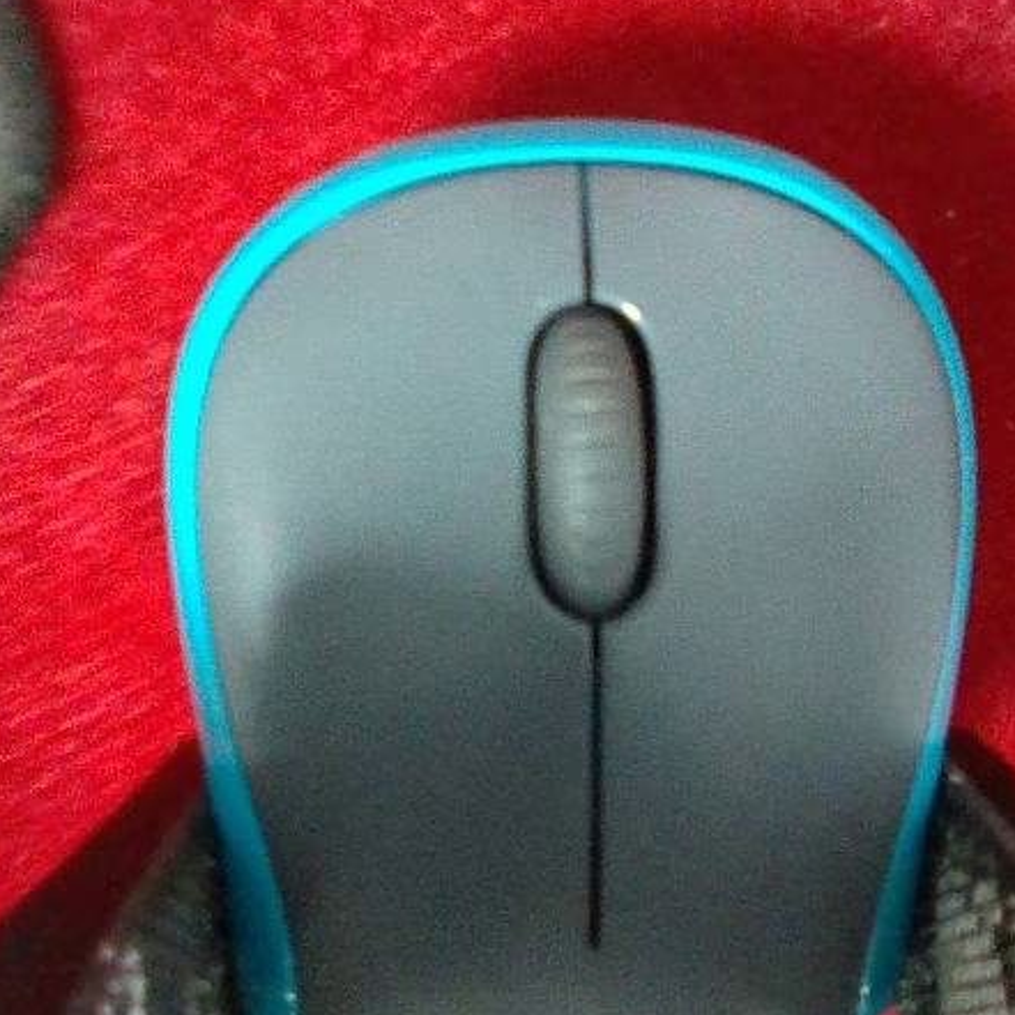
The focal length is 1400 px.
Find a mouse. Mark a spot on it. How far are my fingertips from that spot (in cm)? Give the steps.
Where the fingertips would meet: at (541, 835), depth ≈ 12.0 cm
Mouse: at (571, 426), depth ≈ 9.3 cm
Ahead = object depth − fingertip depth = 9.3 − 12.0 = -2.7 cm
Right of the fingertips ≈ 0.1 cm
Down from the fingertips ≈ -3.4 cm
Straight-line distance = √(ahead² + right² + down²) = √((-2.7)² + 0.1² + (-3.4)²) = 4.3 cm
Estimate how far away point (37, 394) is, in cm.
13.6
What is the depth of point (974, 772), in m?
0.103
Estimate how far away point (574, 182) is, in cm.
9.2
